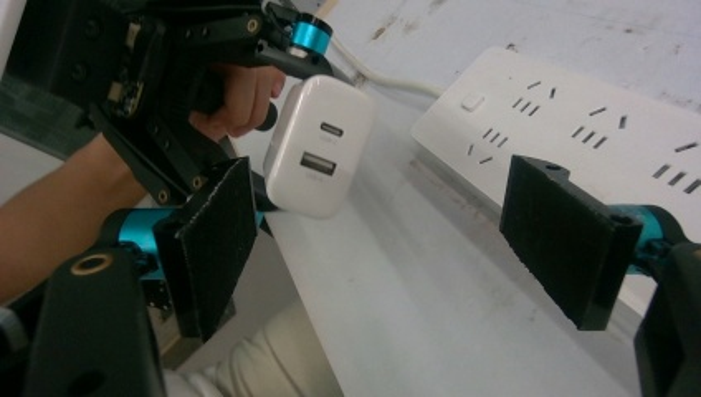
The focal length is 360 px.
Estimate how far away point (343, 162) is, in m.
0.124
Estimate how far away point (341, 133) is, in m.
0.121
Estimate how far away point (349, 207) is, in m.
0.307
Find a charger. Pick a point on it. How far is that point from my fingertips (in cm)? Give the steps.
Where the fingertips would meet: at (378, 219), depth ≈ 11.2 cm
Charger: at (319, 156), depth ≈ 12.1 cm
Forward = object depth - fingertip depth = 12.1 - 11.2 = 0.9 cm
Right of the fingertips ≈ -1.9 cm
Down from the fingertips ≈ -2.1 cm
Total distance = √(forward² + right² + down²) = √(0.9² + (-1.9)² + (-2.1)²) = 3.0 cm
